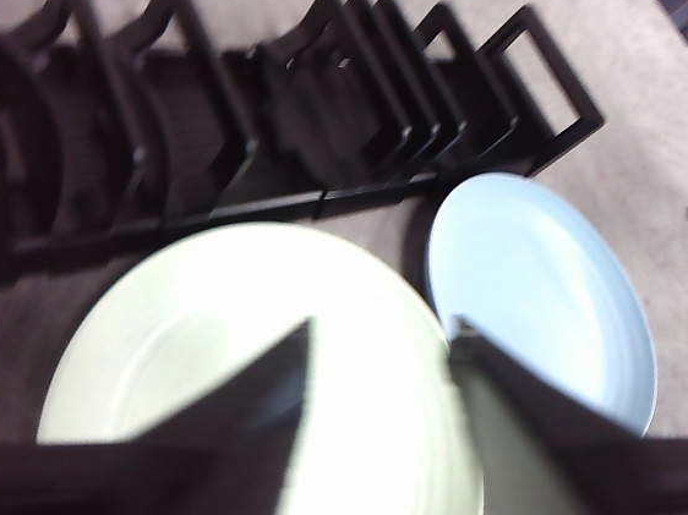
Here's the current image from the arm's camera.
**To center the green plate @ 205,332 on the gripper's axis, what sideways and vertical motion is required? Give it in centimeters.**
8.4 centimeters to the left, 6.9 centimeters down

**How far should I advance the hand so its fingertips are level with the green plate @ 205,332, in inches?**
about 4.4 inches

